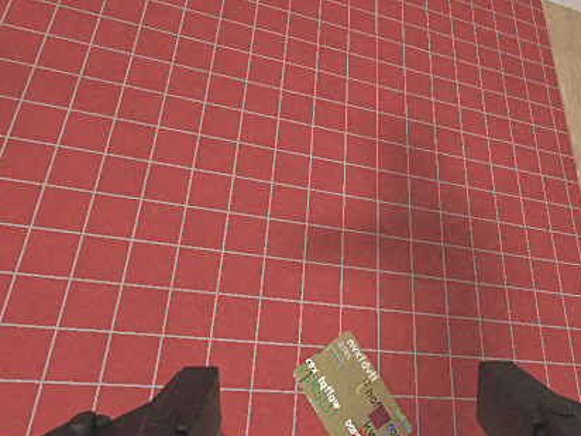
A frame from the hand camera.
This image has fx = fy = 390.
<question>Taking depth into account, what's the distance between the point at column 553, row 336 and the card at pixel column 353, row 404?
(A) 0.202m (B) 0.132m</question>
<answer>(A)</answer>
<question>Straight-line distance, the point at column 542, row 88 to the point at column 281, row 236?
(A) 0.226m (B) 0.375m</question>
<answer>(B)</answer>
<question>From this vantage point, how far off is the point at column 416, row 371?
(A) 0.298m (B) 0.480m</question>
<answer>(A)</answer>
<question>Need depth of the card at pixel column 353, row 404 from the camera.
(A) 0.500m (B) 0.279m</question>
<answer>(B)</answer>
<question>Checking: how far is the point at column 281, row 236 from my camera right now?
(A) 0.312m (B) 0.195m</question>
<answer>(A)</answer>
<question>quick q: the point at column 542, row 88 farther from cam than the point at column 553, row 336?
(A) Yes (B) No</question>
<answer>(A)</answer>
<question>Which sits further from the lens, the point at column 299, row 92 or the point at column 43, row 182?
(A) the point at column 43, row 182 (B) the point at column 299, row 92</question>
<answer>(B)</answer>
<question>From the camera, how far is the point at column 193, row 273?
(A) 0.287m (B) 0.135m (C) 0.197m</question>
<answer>(A)</answer>
